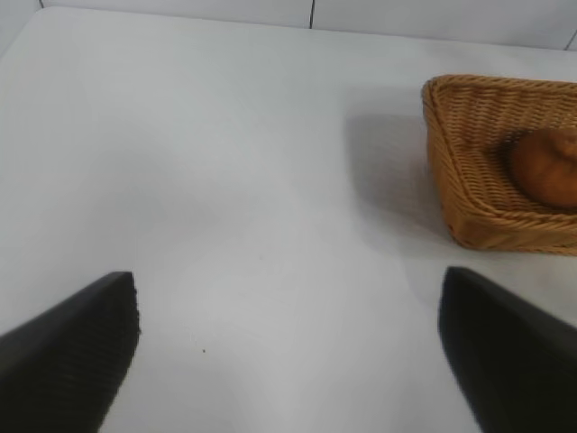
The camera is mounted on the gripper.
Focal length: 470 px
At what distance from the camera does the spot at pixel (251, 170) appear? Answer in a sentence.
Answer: The camera is 19.7 inches from the spot at pixel (251, 170).
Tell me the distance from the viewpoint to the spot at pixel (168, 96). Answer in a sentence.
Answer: The spot at pixel (168, 96) sits about 22.2 inches away.
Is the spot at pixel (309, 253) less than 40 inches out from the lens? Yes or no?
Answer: yes
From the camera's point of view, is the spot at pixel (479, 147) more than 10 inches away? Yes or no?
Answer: yes
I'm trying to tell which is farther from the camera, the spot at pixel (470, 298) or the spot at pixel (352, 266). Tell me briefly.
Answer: Farther: the spot at pixel (352, 266)
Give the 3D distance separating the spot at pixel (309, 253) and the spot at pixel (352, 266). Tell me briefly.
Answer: ~1.6 inches
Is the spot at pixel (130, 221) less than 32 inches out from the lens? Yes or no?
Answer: yes
